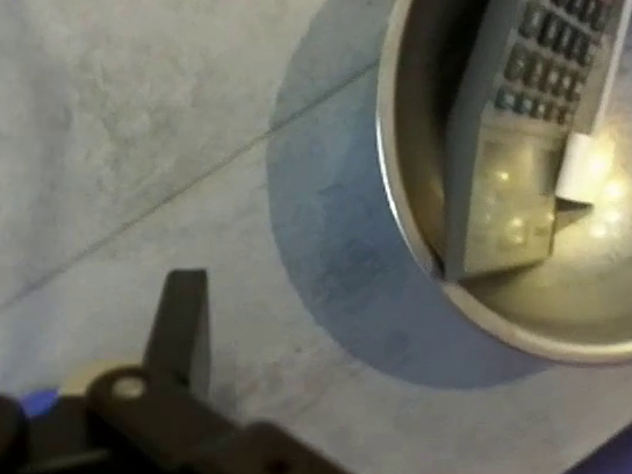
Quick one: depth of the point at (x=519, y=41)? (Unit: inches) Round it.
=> It's about 12 in away.
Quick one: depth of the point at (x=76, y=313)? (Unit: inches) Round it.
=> It's about 13 in away.
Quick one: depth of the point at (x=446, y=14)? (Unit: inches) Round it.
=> It's about 13 in away.
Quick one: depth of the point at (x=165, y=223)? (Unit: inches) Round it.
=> It's about 13 in away.
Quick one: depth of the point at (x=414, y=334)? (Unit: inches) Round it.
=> It's about 15 in away.
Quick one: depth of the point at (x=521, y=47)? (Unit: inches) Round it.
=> It's about 12 in away.
